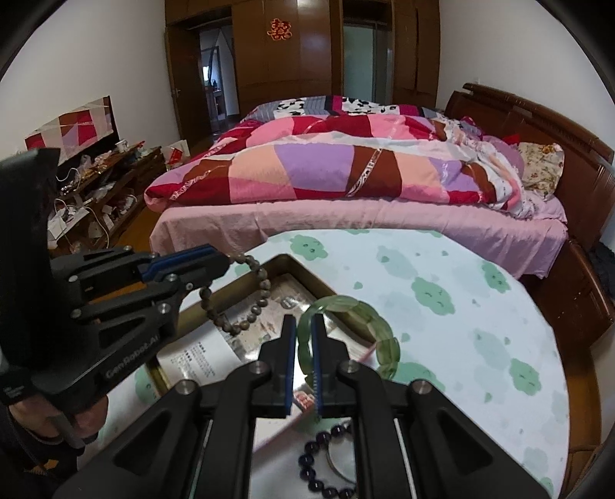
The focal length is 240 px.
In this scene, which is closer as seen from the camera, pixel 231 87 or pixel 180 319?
pixel 180 319

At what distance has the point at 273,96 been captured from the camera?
8.028ft

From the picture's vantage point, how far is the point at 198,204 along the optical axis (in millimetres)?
727

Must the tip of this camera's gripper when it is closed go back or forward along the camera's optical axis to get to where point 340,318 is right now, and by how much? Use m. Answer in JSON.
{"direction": "forward", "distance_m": 0.127}

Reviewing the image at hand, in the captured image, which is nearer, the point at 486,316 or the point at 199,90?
the point at 486,316

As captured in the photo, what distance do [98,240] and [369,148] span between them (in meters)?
1.749

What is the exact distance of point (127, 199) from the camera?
1.521m

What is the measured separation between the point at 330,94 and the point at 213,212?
2710 mm

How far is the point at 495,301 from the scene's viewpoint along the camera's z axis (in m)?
0.249

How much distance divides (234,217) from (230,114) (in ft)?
14.805

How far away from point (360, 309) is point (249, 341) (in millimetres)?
154

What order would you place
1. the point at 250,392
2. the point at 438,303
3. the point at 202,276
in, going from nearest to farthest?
the point at 250,392 < the point at 202,276 < the point at 438,303

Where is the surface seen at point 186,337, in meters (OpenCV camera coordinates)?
(-0.131, 0.086, 0.237)

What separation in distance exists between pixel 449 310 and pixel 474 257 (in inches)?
4.75

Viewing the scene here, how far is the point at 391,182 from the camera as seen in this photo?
69.2 cm

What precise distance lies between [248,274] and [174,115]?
341.2cm

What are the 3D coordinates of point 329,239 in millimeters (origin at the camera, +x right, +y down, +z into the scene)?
(45, -34, 356)

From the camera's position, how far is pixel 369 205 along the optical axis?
70.8cm

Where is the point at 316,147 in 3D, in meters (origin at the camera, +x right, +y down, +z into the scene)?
(0.054, -0.383, 0.720)

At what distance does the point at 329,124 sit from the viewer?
0.858 metres

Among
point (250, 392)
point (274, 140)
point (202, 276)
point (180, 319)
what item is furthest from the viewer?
point (274, 140)

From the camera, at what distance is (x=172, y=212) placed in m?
0.735

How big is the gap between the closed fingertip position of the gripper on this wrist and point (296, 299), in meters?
0.150

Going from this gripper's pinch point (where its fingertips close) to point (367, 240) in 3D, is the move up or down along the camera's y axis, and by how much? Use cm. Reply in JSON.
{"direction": "up", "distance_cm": 7.0}

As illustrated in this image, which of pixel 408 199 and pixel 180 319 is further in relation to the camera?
pixel 408 199

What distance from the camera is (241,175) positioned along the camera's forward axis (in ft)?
2.312

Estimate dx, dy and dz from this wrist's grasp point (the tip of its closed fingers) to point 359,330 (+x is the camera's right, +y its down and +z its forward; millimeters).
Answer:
(62, 36, 107)
